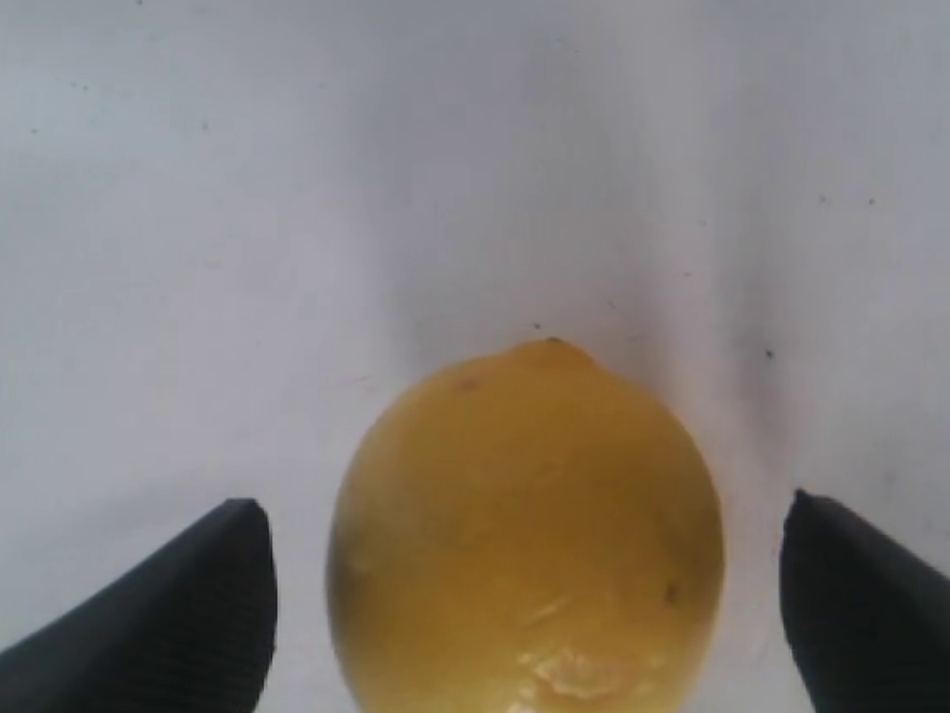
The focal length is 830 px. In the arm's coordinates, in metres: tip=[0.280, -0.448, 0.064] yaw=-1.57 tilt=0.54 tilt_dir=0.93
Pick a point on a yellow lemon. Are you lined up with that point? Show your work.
Yellow lemon: at (530, 559)
Spot straight below the gripper: (528, 557)
Error right in the picture ≈ 0.012 m
Error up in the picture ≈ 0.008 m
Picture right, in the arm's axes = (cos(yaw), sin(yaw)) = (cos(-1.57), sin(-1.57)) = (0.001, -1.000)
Picture up, in the arm's axes = (-sin(yaw), cos(yaw)) = (1.000, 0.001)
Move = error right * picture right + error up * picture up = 0.012 * (0.001, -1.000) + 0.008 * (1.000, 0.001) = (0.008, -0.012) m
Target = tip + move = (0.280, -0.448) + (0.008, -0.012) = (0.288, -0.460) m
Length of the move = sqrt(0.008^2 + (-0.012)^2) = 0.014 m
Lined up (within 0.02 m)? 0.014 < 0.02, so yes
